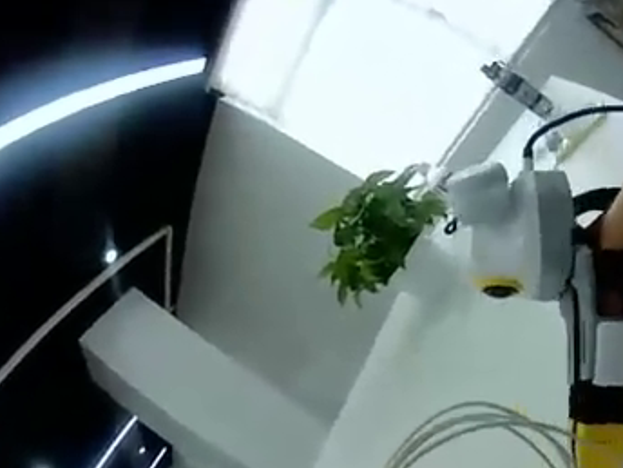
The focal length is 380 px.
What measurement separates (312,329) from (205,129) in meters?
1.84

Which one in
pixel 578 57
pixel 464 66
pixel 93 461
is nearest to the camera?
pixel 578 57

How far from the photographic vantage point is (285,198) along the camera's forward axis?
2.69 metres

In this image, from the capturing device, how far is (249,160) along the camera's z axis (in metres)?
2.68

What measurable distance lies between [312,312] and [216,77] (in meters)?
1.98

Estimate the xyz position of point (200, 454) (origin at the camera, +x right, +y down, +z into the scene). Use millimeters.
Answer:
(-949, 1672, 2574)

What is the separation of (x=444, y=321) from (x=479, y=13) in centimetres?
175.3

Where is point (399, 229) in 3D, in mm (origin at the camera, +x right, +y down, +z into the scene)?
(183, -12, 792)

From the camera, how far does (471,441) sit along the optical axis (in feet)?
0.99

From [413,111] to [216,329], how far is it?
9.369 ft

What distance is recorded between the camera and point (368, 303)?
2759 millimetres

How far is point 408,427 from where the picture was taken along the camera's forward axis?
1.599ft

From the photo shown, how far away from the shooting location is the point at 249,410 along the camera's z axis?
260.3 cm

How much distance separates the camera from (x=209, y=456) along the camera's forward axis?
99.28 inches

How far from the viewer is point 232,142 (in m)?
2.67

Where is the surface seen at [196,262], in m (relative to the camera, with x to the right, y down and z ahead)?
(-1.074, 0.224, 3.454)

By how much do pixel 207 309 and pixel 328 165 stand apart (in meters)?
2.07

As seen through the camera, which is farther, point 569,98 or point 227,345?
point 227,345

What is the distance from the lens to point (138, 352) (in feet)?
8.67

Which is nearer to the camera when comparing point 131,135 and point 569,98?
point 569,98

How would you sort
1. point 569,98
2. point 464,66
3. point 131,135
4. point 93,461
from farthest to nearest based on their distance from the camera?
point 93,461
point 131,135
point 464,66
point 569,98

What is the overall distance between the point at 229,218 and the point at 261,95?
103.4 cm
